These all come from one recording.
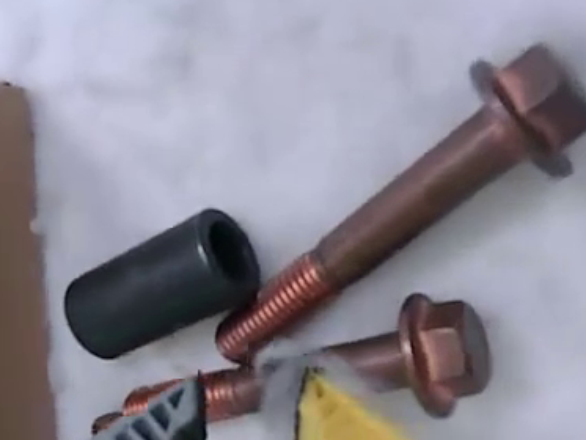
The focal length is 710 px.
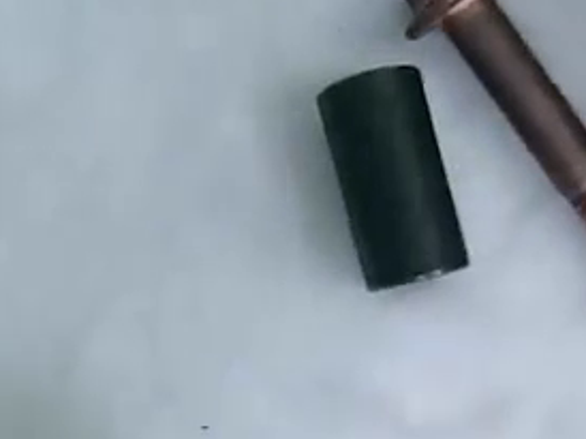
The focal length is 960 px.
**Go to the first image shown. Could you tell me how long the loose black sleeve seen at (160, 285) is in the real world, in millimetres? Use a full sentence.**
Judging from the image, the loose black sleeve seen at (160, 285) is about 41 mm long.

